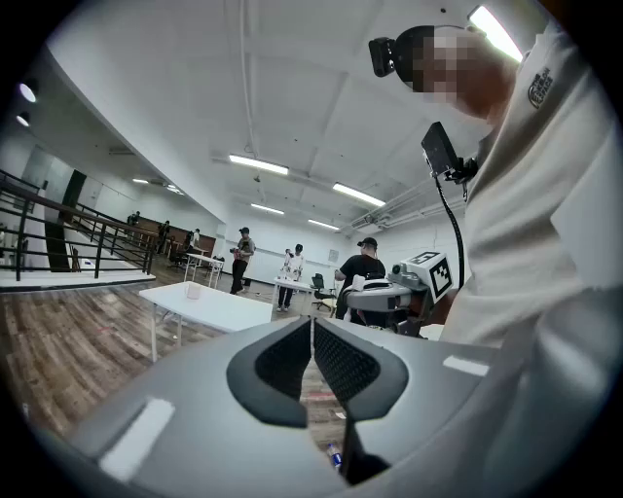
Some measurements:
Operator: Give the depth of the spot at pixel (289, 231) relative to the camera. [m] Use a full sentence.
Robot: Measured from the camera, the spot at pixel (289, 231) is 6.145 metres away.
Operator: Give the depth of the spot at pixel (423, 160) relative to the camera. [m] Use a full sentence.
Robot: Measured from the camera, the spot at pixel (423, 160) is 2.276 metres away.
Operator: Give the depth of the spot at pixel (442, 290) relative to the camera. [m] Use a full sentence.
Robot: Measured from the camera, the spot at pixel (442, 290) is 0.183 metres away.
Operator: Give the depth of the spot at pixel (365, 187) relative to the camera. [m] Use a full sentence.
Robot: Measured from the camera, the spot at pixel (365, 187) is 3.712 metres away.
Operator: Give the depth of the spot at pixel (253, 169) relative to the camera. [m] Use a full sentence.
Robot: Measured from the camera, the spot at pixel (253, 169) is 3.726 metres away.
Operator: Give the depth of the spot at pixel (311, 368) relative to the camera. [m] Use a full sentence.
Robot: Measured from the camera, the spot at pixel (311, 368) is 1.404 metres away.
